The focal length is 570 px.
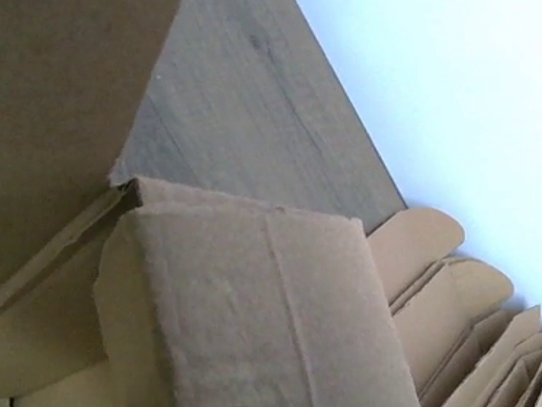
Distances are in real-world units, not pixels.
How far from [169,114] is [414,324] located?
0.236 m

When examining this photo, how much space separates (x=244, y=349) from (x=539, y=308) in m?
0.487

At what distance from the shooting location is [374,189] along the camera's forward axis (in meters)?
0.490

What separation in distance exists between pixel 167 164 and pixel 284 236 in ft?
0.834

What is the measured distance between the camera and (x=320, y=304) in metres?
0.089

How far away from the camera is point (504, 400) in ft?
1.309

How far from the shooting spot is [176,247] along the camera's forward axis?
0.073m

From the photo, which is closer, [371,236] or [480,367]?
[480,367]

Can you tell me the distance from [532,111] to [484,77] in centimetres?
4.8

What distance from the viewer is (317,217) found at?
0.320 feet

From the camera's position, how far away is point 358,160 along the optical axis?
492 millimetres

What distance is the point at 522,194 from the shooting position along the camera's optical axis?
0.488 metres

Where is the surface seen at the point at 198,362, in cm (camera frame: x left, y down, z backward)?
(0.9, 2.0, -7.0)

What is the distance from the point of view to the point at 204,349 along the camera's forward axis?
0.071m

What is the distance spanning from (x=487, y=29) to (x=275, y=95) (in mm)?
185

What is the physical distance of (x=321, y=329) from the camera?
8.7cm

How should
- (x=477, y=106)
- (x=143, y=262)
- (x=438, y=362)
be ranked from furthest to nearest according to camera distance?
(x=477, y=106), (x=438, y=362), (x=143, y=262)

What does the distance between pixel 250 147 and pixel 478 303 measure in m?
0.255

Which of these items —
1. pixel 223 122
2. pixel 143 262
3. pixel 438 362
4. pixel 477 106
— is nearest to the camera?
pixel 143 262

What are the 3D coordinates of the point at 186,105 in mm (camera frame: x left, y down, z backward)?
(54, -62, -367)

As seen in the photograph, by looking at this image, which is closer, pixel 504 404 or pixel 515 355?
pixel 504 404

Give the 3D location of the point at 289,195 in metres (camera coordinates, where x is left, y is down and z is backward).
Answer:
(-0.013, -0.005, -0.405)

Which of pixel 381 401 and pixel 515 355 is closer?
pixel 381 401
